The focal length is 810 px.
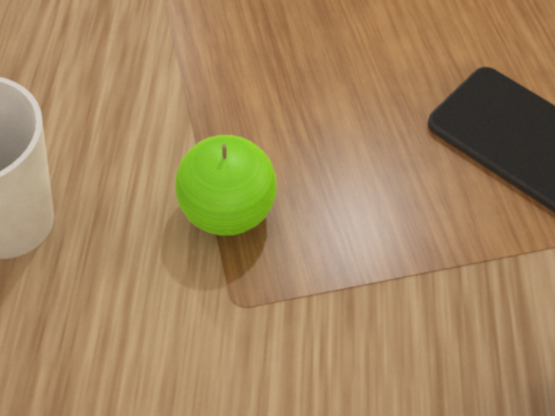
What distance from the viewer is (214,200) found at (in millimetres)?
452

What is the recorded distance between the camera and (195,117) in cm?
54.4

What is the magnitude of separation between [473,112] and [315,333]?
0.638ft

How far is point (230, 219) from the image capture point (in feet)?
1.502

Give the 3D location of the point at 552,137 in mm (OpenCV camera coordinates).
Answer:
(183, -47, 532)

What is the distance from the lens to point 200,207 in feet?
1.497

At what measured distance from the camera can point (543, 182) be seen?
51.1 cm

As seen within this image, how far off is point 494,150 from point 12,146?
301mm

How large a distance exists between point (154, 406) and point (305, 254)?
125 mm

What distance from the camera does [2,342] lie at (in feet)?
1.480

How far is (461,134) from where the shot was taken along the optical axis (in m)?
0.531

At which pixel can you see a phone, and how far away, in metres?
(553,158), 0.522 metres

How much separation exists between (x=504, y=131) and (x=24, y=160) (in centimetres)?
30.5

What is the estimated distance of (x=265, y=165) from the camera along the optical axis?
1.528 feet

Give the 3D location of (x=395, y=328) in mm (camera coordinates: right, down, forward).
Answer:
(68, 69, 461)
